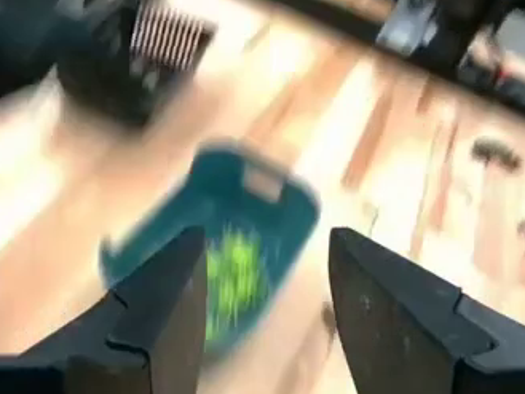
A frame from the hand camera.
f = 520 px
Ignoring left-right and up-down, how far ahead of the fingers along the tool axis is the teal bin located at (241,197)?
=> 0.28 m ahead.
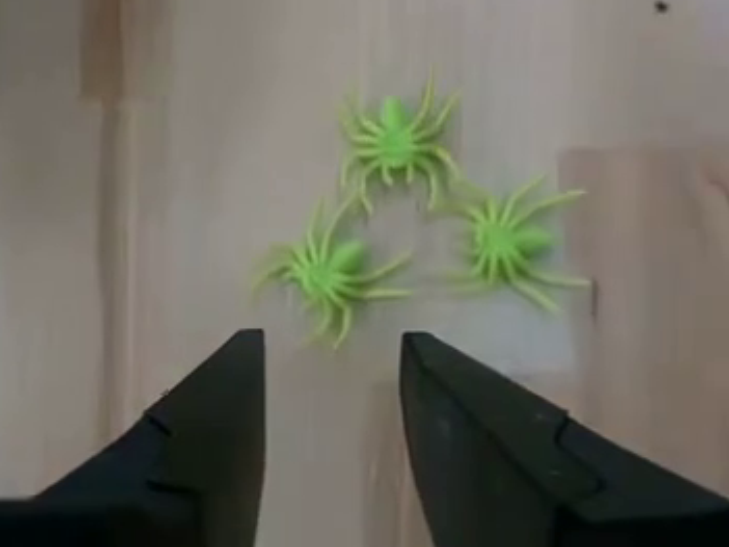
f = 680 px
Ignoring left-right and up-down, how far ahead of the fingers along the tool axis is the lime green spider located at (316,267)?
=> 0.04 m ahead.
